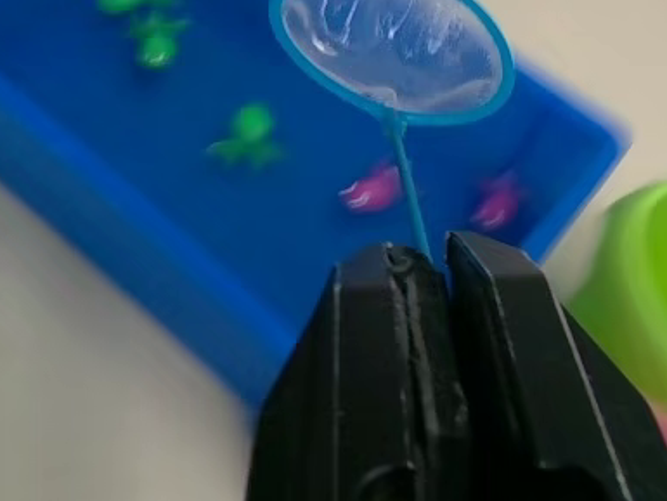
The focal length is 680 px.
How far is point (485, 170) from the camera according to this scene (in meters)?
0.36

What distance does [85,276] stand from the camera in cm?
30.5

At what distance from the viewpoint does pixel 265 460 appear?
0.06 metres

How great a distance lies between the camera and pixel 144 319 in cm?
29.8

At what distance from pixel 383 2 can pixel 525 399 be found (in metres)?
0.18

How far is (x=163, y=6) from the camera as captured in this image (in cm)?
38.0

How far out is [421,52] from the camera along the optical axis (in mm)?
205

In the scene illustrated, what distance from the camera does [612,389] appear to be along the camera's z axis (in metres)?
0.06

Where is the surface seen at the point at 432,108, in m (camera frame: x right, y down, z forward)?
(0.028, -0.040, 0.190)

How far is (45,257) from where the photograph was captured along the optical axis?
30.7 cm

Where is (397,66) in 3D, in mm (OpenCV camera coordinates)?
(19, -54, 198)

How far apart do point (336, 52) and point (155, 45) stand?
19.7cm

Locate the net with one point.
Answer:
[392, 37]
